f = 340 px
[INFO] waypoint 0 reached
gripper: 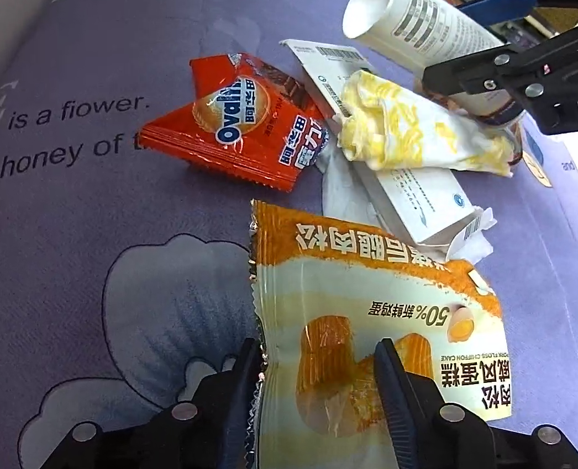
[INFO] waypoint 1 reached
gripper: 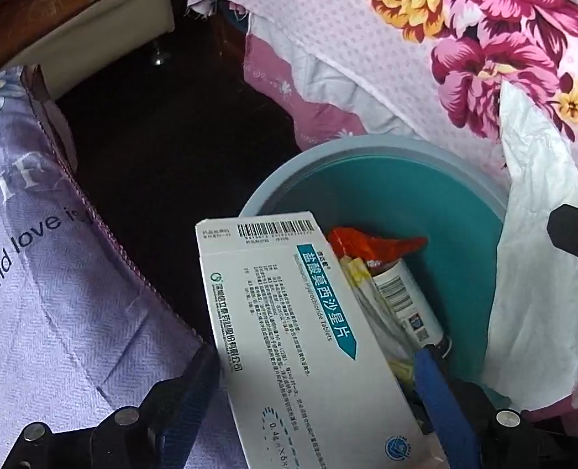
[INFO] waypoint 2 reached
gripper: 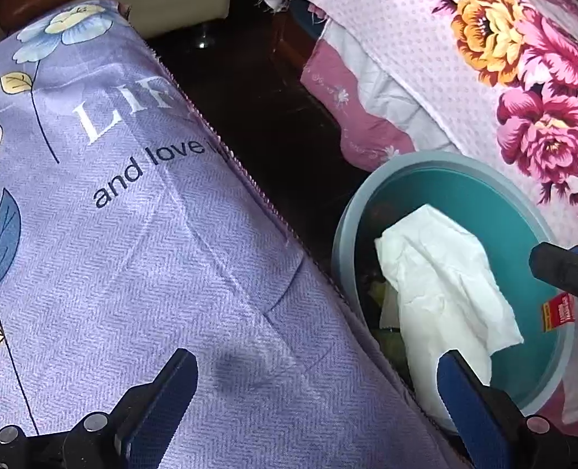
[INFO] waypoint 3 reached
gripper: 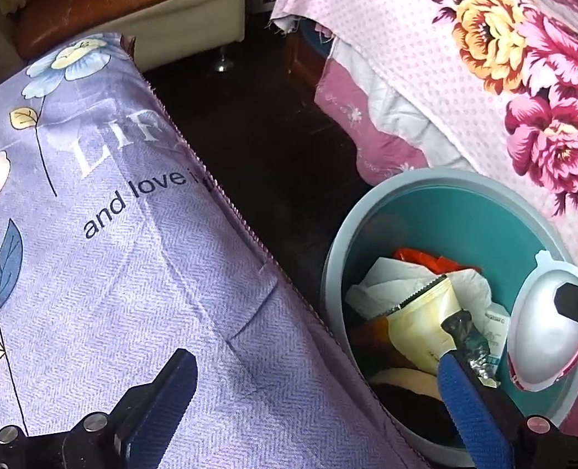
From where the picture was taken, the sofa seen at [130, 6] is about 0.64 meters away.
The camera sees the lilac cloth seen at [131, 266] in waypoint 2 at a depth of 0.14 meters.
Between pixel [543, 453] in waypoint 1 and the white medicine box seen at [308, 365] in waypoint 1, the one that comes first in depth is pixel [543, 453] in waypoint 1.
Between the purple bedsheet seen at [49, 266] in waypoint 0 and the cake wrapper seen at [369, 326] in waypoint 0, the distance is 0.13 meters.
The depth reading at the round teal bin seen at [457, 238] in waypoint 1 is 0.29 meters.
